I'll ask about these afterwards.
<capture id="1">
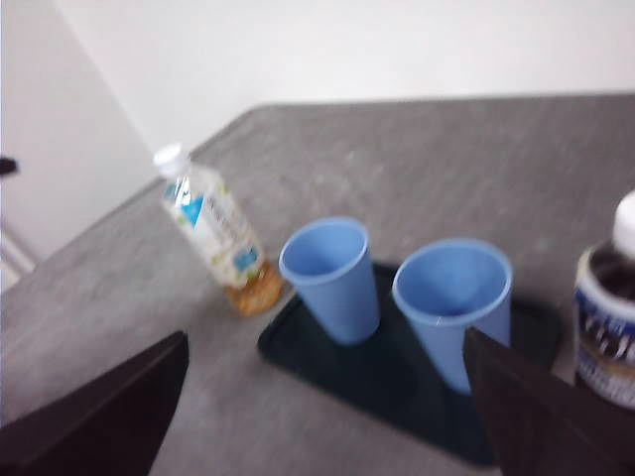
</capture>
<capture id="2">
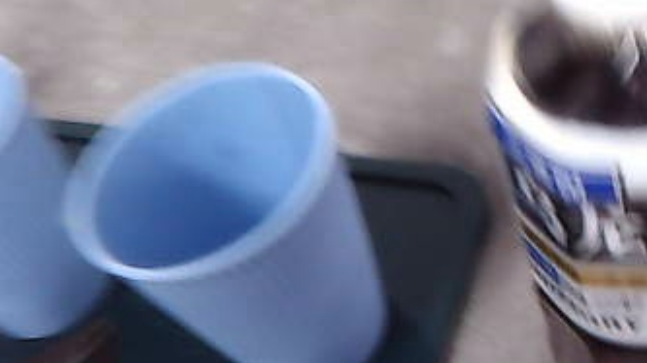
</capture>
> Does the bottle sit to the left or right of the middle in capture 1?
left
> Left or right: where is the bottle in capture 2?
right
